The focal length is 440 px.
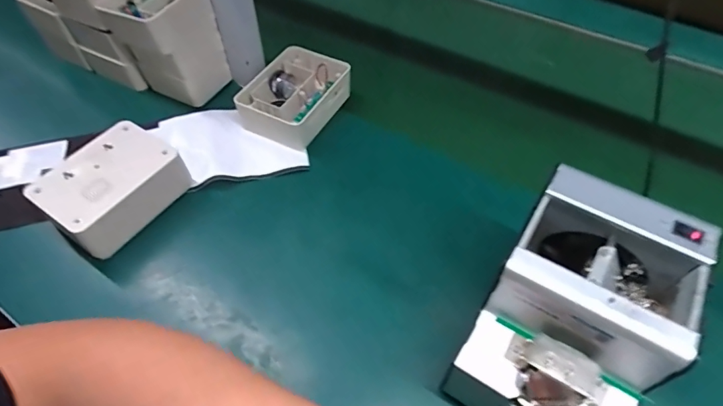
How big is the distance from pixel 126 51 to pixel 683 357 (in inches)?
28.06

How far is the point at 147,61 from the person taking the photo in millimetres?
610

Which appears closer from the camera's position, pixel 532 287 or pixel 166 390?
pixel 166 390

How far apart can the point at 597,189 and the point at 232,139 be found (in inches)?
17.81

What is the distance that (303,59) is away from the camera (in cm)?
64.3

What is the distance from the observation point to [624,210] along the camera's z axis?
339 millimetres

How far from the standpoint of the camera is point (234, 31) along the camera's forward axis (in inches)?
24.13

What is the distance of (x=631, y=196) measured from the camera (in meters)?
0.345

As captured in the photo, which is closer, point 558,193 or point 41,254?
point 558,193

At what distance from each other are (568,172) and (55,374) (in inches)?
15.61

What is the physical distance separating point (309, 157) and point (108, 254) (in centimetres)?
25.8

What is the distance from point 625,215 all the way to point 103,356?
387 mm

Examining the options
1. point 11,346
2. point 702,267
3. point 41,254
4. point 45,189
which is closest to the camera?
point 11,346

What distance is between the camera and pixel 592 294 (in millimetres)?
298

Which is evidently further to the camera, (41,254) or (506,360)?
(41,254)

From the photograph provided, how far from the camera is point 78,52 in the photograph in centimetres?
64.2

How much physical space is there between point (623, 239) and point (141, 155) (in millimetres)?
501

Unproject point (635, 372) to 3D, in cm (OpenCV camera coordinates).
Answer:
(20.2, 12.5, 32.1)

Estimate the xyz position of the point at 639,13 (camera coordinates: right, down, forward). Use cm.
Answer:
(52.3, -35.7, 82.0)

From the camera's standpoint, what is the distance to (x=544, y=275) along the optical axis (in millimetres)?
307

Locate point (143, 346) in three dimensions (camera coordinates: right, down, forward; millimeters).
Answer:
(-149, 98, 298)

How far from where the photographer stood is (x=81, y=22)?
0.607m

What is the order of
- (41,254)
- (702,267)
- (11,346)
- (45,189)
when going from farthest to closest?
(41,254) → (45,189) → (702,267) → (11,346)
